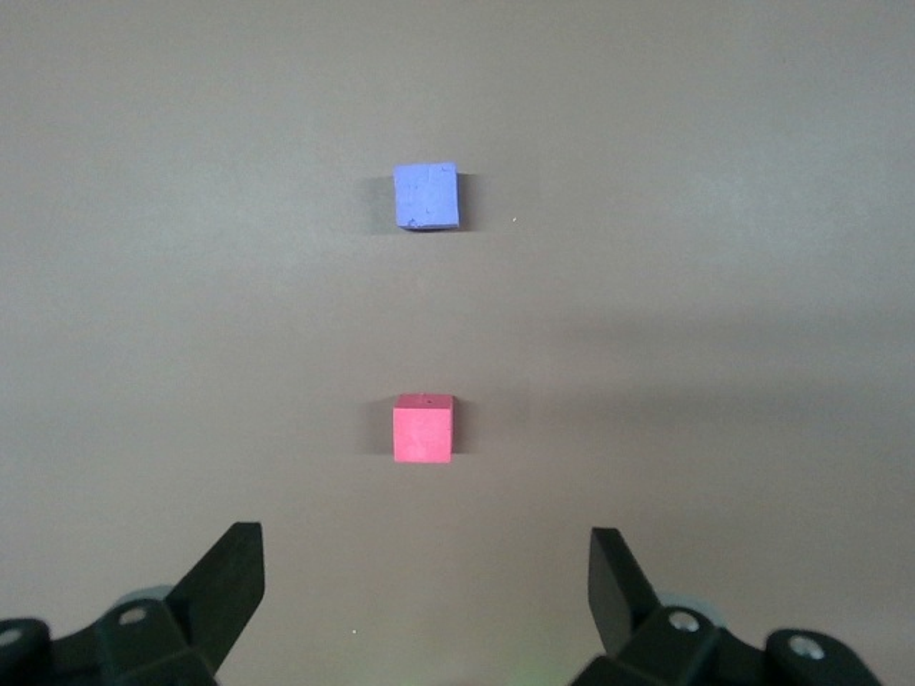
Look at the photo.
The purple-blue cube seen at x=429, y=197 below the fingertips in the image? no
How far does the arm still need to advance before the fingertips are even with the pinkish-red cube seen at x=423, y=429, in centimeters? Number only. 41.2
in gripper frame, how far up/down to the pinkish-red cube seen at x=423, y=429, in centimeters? down: 5.8
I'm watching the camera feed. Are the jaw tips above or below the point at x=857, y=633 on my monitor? above
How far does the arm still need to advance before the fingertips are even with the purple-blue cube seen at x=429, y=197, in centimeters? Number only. 39.4
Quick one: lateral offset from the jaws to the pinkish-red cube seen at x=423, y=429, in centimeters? left: 3.0
